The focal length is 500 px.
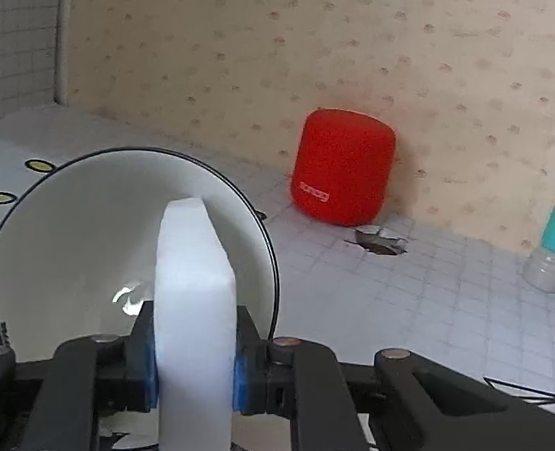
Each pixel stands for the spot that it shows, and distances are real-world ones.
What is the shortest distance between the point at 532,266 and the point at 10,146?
0.47m

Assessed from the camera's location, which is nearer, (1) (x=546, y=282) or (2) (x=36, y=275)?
(2) (x=36, y=275)

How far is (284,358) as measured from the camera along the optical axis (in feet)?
0.32

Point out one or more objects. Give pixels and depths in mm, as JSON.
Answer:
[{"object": "white sponge block", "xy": [193, 289], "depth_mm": 97}, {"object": "teal-capped bottle", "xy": [554, 249], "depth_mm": 347}, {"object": "bowl", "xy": [78, 241], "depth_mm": 173}, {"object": "red speaker", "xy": [342, 168], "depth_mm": 374}]

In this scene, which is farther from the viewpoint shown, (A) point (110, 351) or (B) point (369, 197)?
(B) point (369, 197)

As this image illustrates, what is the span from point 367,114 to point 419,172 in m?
0.07

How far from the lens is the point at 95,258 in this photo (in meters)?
0.18

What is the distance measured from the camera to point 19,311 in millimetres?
159

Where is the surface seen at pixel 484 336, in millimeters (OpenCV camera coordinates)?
(133, 70, 293)

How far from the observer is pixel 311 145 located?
0.38 meters

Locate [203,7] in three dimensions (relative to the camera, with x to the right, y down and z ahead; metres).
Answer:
(-0.065, -0.206, 0.438)

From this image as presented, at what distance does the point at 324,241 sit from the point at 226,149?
0.17m

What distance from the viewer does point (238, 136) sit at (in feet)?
1.58

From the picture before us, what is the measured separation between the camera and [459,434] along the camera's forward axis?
0.215 ft

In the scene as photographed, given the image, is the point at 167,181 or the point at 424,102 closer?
the point at 167,181

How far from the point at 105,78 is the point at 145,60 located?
62mm

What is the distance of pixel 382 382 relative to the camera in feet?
0.28

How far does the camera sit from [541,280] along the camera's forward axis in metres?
0.35
